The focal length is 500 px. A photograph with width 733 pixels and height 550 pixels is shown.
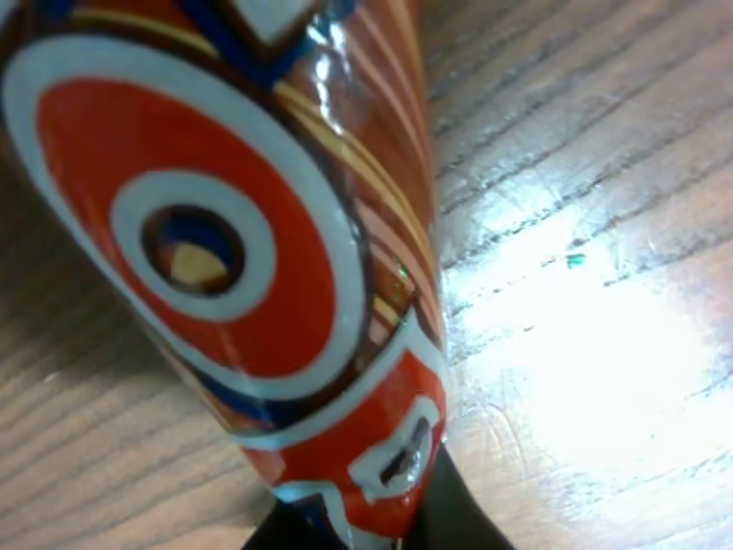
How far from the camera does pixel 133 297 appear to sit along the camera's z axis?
5.7cm

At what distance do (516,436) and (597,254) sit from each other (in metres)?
0.044

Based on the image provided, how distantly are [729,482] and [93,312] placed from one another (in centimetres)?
14.1

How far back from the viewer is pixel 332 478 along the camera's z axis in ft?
0.209

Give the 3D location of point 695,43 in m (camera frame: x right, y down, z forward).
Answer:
(0.042, -0.030, 0.063)

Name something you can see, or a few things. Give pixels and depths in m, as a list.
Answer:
- glossy red snack packet (229,229): 0.051 m

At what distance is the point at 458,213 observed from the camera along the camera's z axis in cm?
7.5

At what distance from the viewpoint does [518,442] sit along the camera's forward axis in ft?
0.341

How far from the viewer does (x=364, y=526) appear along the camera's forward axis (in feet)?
0.220

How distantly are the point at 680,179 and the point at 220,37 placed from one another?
6.7 cm

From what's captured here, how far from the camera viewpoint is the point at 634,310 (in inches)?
3.40

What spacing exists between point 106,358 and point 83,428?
0.066ft

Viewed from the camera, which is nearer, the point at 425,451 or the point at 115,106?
the point at 115,106

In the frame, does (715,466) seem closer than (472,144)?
No

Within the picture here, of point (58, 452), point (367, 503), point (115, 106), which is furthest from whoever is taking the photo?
point (58, 452)

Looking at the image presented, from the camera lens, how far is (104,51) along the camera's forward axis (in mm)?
43

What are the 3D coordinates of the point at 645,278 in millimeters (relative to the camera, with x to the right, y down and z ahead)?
(47, 1, 83)

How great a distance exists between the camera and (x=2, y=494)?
105mm
